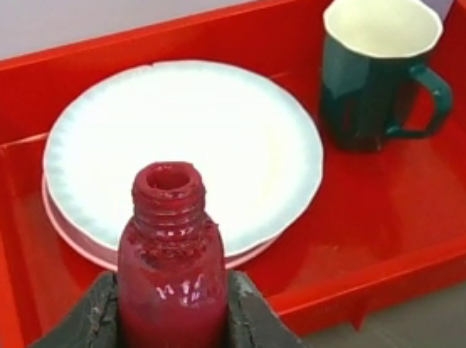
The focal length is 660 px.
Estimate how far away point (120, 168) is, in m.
0.507
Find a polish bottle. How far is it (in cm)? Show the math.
Pixel: (170, 254)
Endpoints: (118, 297), (226, 297)
Size in pixels = 226 - 118 = 108 px
Real size ≈ 1.9 cm
Depth = focal length × real size / size in pixels = 660 × 1.9 / 108 = 11.6 cm
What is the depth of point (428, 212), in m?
0.506
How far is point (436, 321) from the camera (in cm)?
44.9
